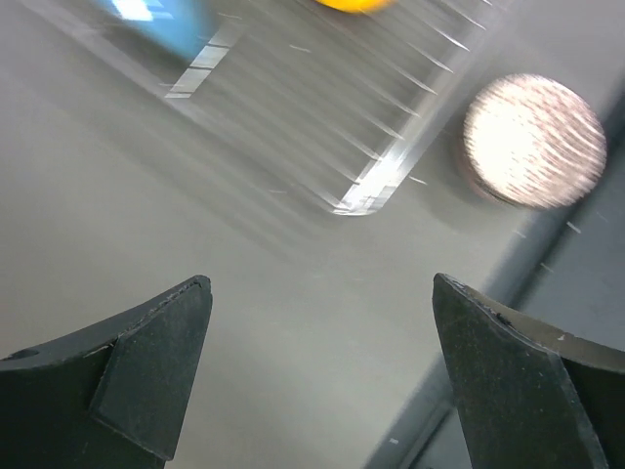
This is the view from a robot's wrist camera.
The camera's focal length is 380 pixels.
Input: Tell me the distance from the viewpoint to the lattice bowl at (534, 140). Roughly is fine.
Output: Around 33 centimeters
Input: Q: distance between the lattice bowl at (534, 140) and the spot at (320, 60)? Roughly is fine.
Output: Around 22 centimeters
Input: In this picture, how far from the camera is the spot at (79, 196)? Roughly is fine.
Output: Around 37 centimeters
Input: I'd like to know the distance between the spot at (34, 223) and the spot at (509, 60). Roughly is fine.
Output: Around 51 centimeters
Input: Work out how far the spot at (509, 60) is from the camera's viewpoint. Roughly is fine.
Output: Around 41 centimeters
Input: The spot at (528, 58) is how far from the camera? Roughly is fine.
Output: Around 41 centimeters
